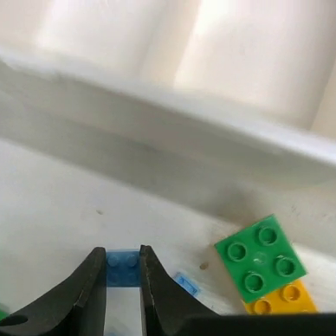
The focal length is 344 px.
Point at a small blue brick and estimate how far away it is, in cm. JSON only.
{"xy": [123, 269], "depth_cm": 14.2}
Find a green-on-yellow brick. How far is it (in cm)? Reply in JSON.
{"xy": [261, 264], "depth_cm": 15.7}
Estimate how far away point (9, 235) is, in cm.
21.9
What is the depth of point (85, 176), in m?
0.215
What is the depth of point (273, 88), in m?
0.198
